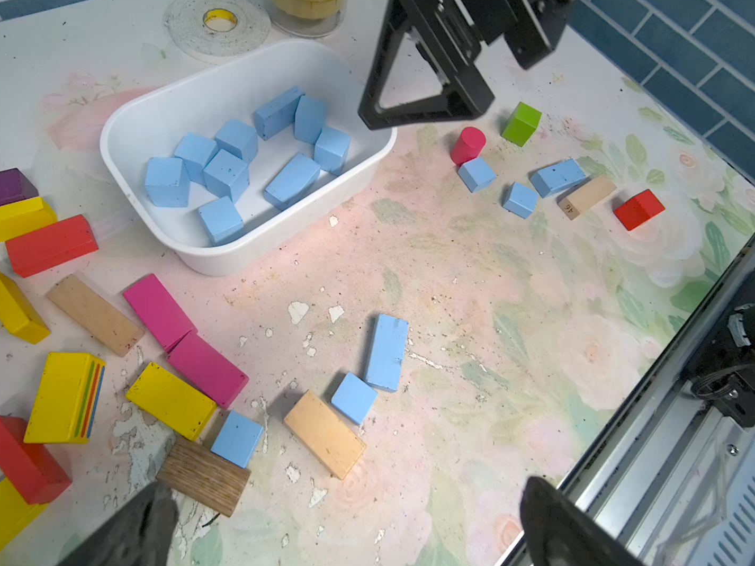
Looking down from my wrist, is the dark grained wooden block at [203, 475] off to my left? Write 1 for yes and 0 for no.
1

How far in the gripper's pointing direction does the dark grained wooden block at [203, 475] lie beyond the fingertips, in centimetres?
10.5

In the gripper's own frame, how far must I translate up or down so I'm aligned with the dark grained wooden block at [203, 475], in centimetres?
down: 14.0

